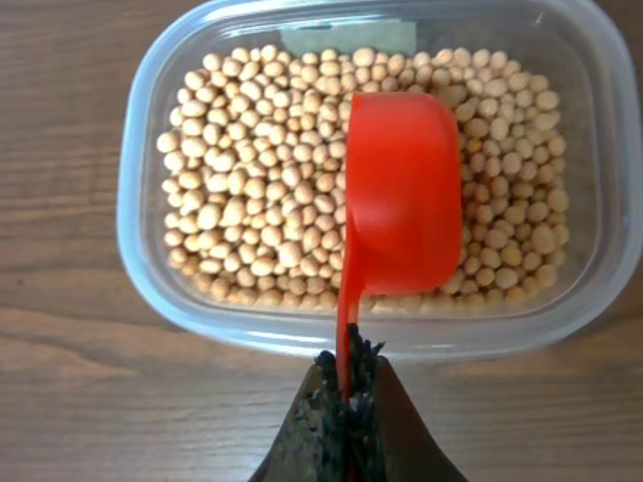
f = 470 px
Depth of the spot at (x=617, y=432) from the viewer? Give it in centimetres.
18.1

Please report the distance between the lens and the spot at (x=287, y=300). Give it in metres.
0.154

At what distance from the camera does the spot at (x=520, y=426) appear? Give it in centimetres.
18.8

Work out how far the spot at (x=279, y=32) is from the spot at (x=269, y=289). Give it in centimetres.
9.0

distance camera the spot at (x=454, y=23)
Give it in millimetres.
154

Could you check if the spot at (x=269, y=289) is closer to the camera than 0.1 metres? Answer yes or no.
no

